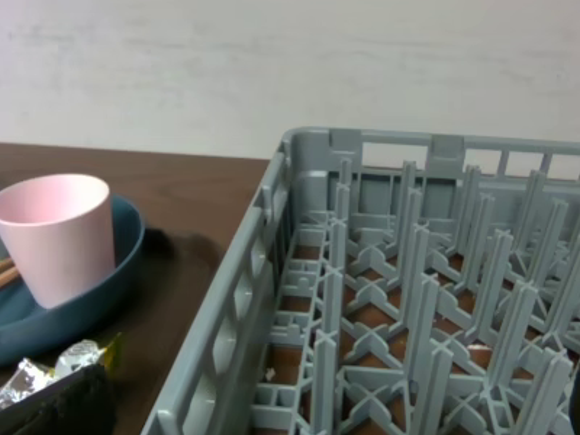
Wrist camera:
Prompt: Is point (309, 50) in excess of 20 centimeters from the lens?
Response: yes

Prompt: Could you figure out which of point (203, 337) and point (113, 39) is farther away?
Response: point (113, 39)

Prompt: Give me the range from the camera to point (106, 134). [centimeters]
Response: 63.8 centimeters

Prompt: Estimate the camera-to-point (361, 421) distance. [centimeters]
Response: 26.3 centimeters

